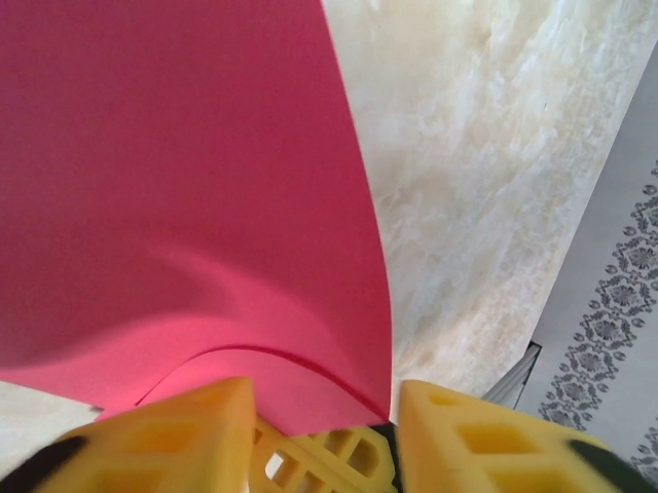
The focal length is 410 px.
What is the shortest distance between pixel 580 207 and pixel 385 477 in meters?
0.47

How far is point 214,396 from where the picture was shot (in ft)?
0.26

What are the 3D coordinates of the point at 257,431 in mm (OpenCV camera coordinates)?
(-23, 63, 140)

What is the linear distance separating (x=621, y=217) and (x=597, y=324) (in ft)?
0.54

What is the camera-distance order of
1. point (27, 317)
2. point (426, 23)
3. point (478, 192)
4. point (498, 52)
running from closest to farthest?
point (27, 317)
point (426, 23)
point (498, 52)
point (478, 192)

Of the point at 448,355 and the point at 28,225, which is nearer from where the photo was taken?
the point at 28,225

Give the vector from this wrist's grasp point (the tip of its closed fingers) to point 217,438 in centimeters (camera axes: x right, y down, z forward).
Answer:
(-1.8, -0.4, -2.9)

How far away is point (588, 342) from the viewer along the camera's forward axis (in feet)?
2.04

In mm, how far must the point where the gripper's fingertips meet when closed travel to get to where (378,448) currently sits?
50

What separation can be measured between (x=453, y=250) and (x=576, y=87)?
17.0cm

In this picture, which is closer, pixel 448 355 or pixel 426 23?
pixel 426 23

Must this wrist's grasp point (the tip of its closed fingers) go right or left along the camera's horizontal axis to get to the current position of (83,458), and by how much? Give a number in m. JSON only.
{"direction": "left", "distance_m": 0.035}

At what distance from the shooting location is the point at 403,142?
177mm

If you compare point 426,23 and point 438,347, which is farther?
point 438,347

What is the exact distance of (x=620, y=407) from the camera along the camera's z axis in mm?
611

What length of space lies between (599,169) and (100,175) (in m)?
0.54

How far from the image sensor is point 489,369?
471mm

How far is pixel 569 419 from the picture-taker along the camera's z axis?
26.22 inches

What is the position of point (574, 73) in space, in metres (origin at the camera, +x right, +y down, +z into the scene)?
(0.183, -0.129, 0.291)

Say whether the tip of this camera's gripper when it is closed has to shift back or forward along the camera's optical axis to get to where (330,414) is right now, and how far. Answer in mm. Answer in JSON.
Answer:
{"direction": "forward", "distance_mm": 40}

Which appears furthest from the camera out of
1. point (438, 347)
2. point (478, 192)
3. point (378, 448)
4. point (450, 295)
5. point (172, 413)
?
point (438, 347)

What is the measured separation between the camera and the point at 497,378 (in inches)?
20.40

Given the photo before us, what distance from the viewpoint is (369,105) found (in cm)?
15.3

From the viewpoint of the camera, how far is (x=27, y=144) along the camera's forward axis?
8.3 cm

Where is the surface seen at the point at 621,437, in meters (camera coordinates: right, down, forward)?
(0.462, 0.289, 0.618)

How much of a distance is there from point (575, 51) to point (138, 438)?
0.34m

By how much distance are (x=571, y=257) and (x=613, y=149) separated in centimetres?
16.3
